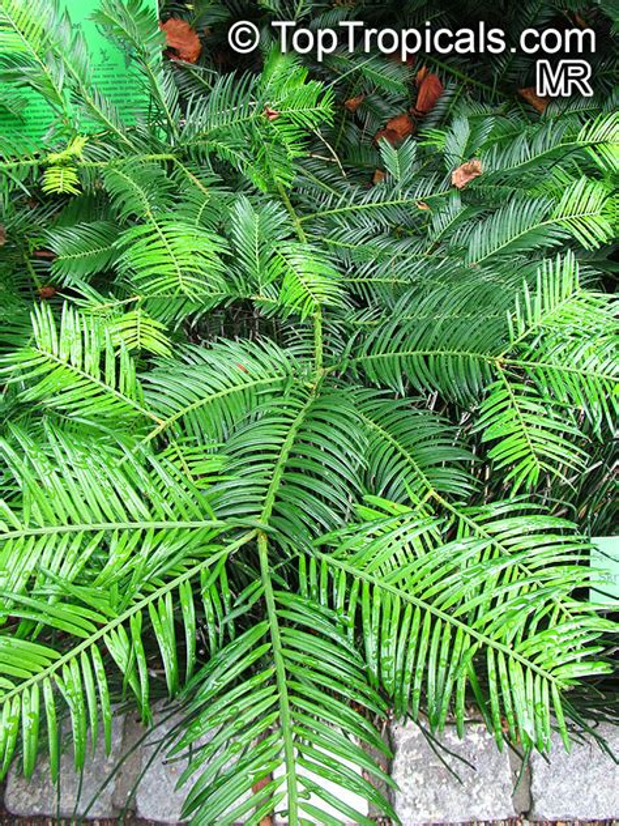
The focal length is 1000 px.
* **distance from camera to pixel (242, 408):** 0.691 metres
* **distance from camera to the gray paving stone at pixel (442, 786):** 0.815 metres
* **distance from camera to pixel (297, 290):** 0.748 metres
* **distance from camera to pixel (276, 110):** 0.844 metres
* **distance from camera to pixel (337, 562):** 0.587 metres
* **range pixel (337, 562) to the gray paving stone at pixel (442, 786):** 0.328 metres
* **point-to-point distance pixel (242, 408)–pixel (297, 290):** 0.112 metres
